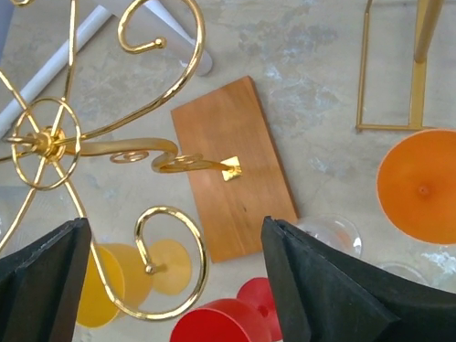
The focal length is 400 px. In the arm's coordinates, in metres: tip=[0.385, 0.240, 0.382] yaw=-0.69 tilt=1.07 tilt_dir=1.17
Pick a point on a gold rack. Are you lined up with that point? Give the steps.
Gold rack: at (434, 6)
Spot straight below the gripper: (319, 217)
Offset right in the image ≈ 0.117 m
Offset up in the image ≈ 0.155 m
Image right, in the arm's axes = (cos(yaw), sin(yaw)) = (cos(-0.69), sin(-0.69)) = (0.771, -0.637)
Image up, in the arm's axes = (-sin(yaw), cos(yaw)) = (0.637, 0.771)
Move = offset right × image right + offset up × image up = 0.117 × (0.771, -0.637) + 0.155 × (0.637, 0.771) = (0.189, 0.045) m
Goal = tip + move = (0.385, 0.240) + (0.189, 0.045) = (0.574, 0.285) m
Length of the move = √(0.189² + 0.045²) = 0.194 m
Lined up (within 0.02 m)? 0.194 ≥ 0.02, so no
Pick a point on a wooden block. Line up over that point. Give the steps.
Wooden block: at (221, 126)
Spot straight below the gripper: (319, 217)
Offset right in the image ≈ -0.112 m
Offset up in the image ≈ 0.117 m
Image right, in the arm's axes = (cos(yaw), sin(yaw)) = (cos(-0.69), sin(-0.69)) = (0.771, -0.637)
Image up, in the arm's axes = (-sin(yaw), cos(yaw)) = (0.637, 0.771)
Move = offset right × image right + offset up × image up = -0.112 × (0.771, -0.637) + 0.117 × (0.637, 0.771) = (-0.012, 0.162) m
Goal = tip + move = (0.385, 0.240) + (-0.012, 0.162) = (0.373, 0.402) m
Length of the move = √((-0.012)² + 0.162²) = 0.162 m
Already lined up (within 0.02 m)? 0.162 ≥ 0.02, so no
